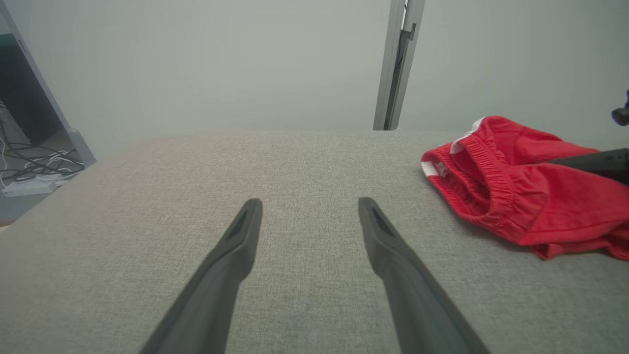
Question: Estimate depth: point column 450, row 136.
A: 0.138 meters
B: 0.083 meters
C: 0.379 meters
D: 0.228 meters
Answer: C

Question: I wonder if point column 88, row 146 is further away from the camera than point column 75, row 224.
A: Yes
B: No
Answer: A

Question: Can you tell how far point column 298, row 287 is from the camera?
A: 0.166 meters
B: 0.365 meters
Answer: A

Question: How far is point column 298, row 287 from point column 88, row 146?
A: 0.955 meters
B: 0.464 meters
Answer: A

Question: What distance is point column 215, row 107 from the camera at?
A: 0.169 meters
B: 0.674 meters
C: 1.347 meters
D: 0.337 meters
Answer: B

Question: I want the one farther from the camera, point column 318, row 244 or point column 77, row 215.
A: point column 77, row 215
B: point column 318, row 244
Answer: A

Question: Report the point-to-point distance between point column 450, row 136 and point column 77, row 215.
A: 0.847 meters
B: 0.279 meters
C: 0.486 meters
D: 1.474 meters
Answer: C

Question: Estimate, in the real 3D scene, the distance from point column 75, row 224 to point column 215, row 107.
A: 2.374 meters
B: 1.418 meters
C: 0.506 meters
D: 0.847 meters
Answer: C

